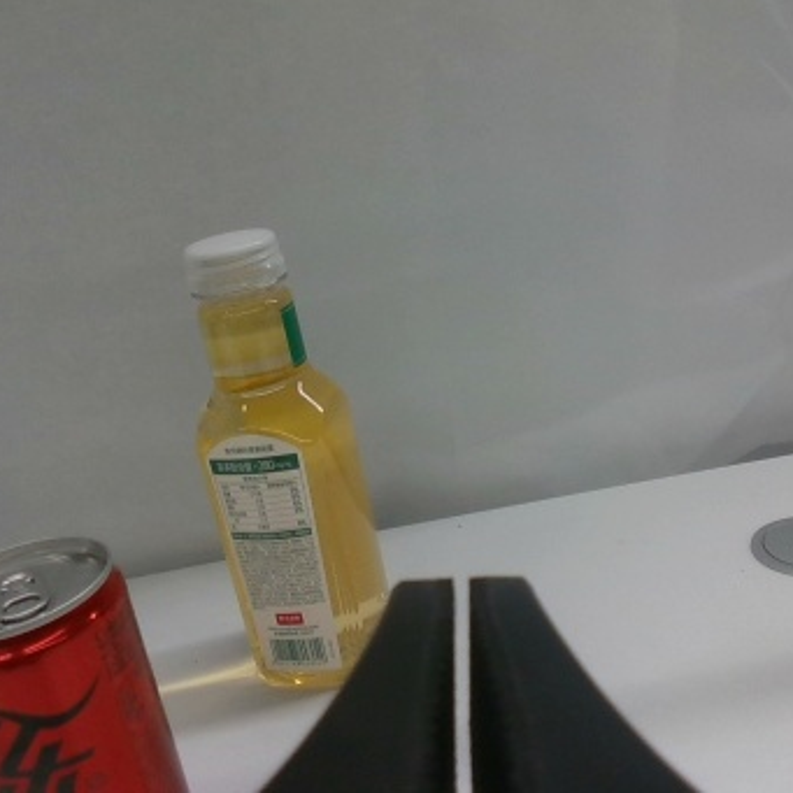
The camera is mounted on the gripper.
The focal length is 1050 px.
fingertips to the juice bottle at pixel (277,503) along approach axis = 11.6 in
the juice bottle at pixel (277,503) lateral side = left
